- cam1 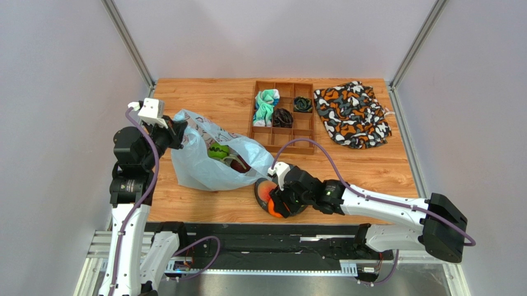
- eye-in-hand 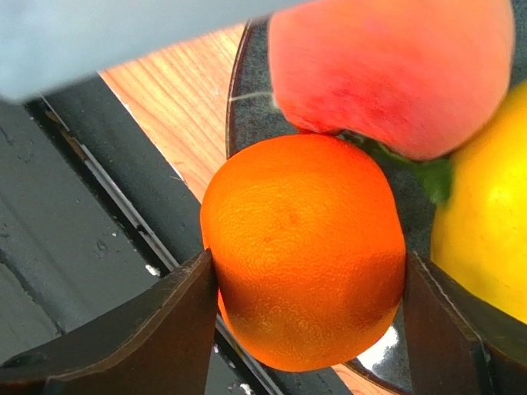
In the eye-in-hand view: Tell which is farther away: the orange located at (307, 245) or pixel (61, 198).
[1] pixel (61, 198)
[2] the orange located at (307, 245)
[1]
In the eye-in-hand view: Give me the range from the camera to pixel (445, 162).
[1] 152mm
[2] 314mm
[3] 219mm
[1]
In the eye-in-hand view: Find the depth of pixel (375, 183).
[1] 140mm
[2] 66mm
[1]
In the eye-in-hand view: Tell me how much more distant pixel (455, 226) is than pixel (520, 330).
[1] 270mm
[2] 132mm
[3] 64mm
[3]
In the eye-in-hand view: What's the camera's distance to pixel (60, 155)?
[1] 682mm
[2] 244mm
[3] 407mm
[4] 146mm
[2]
